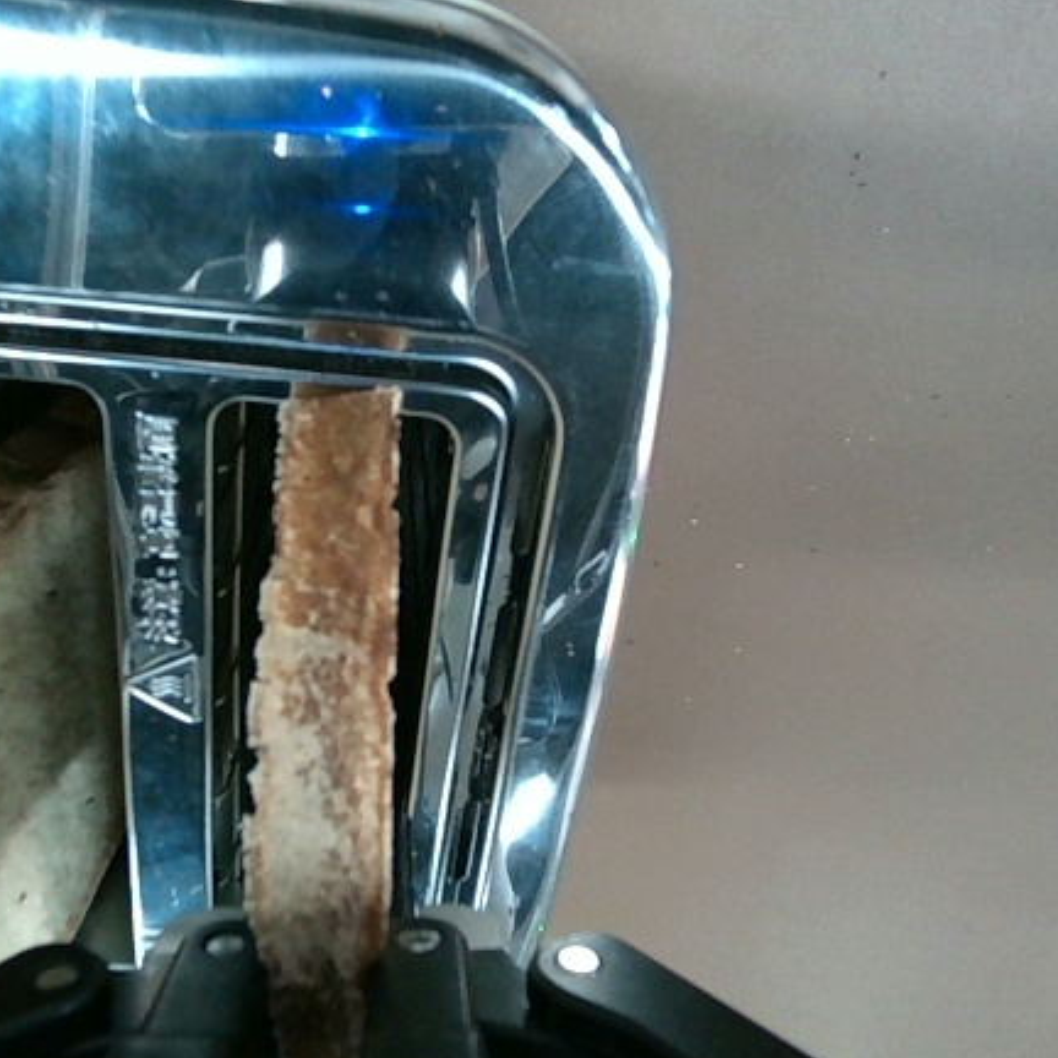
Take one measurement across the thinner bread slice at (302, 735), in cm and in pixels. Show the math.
Actual span ≈ 1.9 cm
Edge pixels: (247, 734), (392, 737)
Apparent span = sqrt((392 - 247)^2 + (737 - 734)^2) = 145 px
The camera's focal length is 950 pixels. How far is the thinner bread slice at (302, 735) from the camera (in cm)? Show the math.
Depth = focal length * actual span / apparent span = 950 * 1.9 / 145 = 12.4 cm
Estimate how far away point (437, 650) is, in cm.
15.8
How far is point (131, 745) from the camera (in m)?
0.17
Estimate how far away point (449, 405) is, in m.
0.14
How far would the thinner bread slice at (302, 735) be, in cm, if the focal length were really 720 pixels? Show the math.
Depth = focal length * actual span / apparent span = 720 * 1.9 / 145 = 9.4 cm
